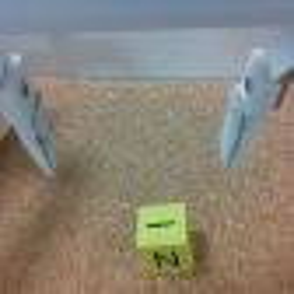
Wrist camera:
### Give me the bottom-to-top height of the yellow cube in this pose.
It stands 0.037m high.

